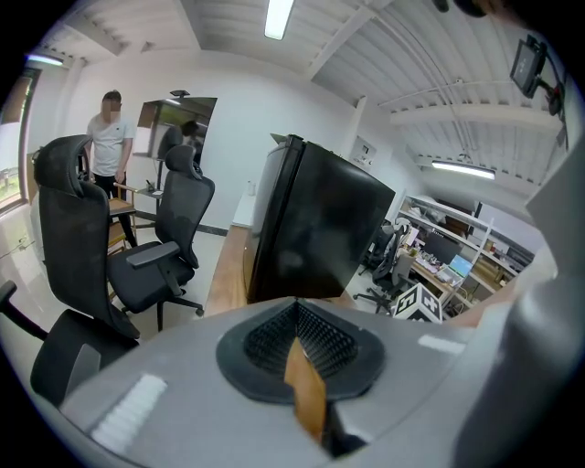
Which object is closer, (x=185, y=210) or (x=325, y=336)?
(x=325, y=336)

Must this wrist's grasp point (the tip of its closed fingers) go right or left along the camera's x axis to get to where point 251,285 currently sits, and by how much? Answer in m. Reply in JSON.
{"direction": "left", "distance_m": 0.132}

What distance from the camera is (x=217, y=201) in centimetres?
179.9

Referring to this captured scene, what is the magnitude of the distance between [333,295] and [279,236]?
1.197 ft

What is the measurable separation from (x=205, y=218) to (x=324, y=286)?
2.021 metres

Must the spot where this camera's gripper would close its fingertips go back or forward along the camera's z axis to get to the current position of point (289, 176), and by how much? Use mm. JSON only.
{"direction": "forward", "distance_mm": 167}

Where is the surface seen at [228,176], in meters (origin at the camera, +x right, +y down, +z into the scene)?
(-0.914, -0.763, 1.715)

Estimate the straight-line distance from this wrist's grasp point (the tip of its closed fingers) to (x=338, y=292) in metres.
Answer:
0.485

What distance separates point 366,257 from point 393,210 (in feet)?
4.587

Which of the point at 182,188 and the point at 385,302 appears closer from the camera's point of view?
the point at 182,188

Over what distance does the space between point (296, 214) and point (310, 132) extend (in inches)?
79.99

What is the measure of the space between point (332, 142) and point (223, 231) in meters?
2.179

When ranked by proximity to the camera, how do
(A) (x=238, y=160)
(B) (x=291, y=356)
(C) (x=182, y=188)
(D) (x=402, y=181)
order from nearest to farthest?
(B) (x=291, y=356), (C) (x=182, y=188), (A) (x=238, y=160), (D) (x=402, y=181)

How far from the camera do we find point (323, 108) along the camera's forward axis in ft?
5.383

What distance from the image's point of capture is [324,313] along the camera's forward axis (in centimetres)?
7.8

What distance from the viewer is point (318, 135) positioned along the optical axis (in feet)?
5.896

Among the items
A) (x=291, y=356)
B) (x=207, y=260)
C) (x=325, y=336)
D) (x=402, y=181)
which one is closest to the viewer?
(x=325, y=336)

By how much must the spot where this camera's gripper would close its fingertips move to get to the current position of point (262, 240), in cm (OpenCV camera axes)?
(-8.5, -3.3, 21.9)

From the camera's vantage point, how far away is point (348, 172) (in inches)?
12.05

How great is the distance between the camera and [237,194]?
184.1cm

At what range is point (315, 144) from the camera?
0.261m

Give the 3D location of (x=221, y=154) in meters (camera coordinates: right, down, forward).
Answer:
(-0.973, -1.047, 1.573)

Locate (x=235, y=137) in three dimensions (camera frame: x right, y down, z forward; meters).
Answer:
(-0.785, -1.257, 1.536)

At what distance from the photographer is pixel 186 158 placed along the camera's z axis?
1.864ft

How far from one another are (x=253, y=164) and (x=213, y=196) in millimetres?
732

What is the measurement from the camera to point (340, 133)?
1.858 m

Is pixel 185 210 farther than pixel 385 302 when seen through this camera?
No
